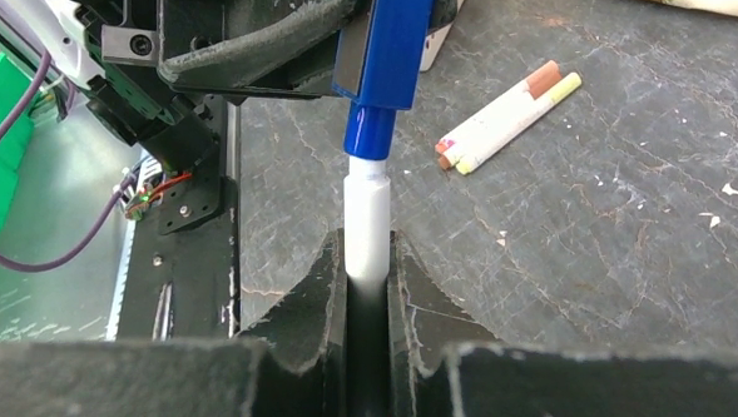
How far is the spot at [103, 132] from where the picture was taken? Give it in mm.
711
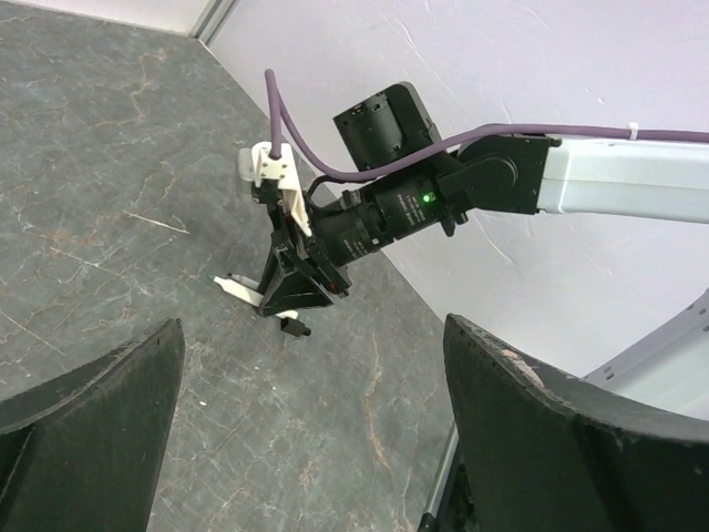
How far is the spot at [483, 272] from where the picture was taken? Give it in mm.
776
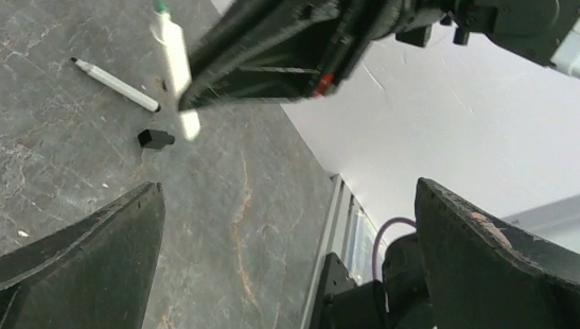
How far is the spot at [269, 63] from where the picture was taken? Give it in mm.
240
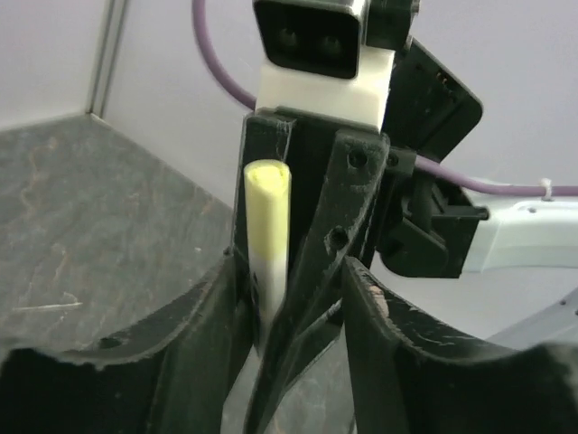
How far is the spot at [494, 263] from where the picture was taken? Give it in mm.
282
